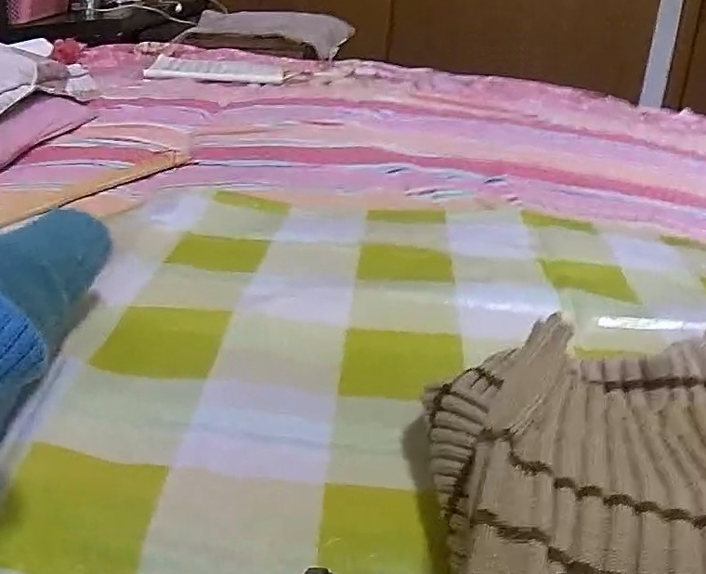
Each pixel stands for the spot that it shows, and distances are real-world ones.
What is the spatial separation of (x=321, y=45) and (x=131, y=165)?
2.668 ft

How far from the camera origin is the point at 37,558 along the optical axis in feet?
0.645

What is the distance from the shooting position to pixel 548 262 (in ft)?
1.425

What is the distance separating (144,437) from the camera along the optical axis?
0.254 m

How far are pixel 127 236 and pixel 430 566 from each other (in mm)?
310

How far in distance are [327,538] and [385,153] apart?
494mm

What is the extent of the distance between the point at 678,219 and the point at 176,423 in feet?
1.565

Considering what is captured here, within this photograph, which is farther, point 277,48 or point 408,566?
point 277,48

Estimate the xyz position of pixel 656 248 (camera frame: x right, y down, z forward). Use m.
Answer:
(0.218, -0.034, 0.473)

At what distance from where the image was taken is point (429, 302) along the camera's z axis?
0.370 metres

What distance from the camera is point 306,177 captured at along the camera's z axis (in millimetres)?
590

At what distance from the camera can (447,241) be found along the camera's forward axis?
45.7 cm

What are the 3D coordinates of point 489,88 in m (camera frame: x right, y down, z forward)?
(0.201, -0.313, 1.037)

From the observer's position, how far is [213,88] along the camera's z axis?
935 millimetres

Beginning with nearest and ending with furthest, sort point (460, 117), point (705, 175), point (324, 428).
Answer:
point (324, 428) → point (705, 175) → point (460, 117)

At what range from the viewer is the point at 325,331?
33.6 centimetres

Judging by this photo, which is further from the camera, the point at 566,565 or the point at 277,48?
the point at 277,48
